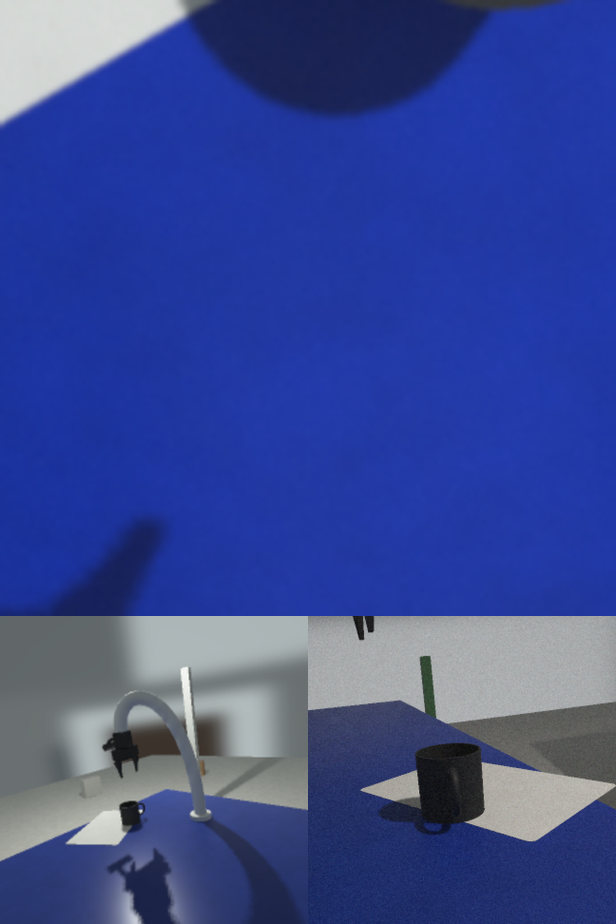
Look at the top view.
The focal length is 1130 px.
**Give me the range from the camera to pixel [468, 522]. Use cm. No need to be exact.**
43cm

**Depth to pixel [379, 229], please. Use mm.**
371mm

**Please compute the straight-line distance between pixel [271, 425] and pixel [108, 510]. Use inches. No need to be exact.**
3in

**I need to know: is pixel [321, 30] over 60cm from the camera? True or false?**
false

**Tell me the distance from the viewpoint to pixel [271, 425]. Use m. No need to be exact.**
0.41m

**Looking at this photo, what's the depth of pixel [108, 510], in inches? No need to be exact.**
17in

